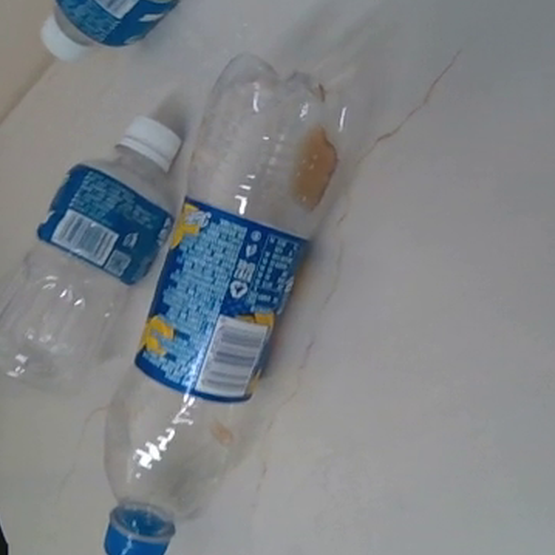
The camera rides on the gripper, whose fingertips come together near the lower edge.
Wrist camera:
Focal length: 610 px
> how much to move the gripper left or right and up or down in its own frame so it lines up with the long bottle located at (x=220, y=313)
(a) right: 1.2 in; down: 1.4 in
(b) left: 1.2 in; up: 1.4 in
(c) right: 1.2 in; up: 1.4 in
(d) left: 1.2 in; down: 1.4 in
(d)
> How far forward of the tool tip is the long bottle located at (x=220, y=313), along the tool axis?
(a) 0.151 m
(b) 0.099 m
(a)
